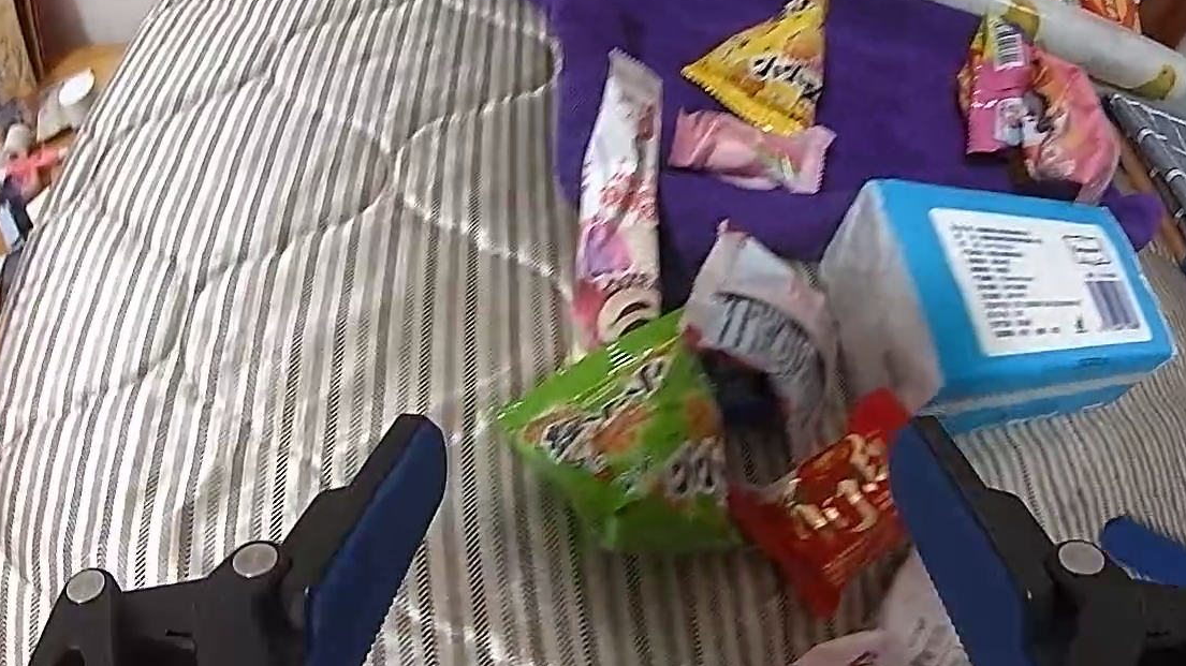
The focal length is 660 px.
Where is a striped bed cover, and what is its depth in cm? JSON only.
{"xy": [307, 226], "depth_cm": 23.5}
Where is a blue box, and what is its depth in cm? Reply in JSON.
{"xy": [976, 305], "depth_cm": 21.7}
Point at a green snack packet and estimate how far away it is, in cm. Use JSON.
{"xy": [624, 430], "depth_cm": 17.3}
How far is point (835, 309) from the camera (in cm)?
26.8
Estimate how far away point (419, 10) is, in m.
0.330
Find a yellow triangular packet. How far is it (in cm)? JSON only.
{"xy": [766, 72], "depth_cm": 31.5}
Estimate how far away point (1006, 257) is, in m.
0.235
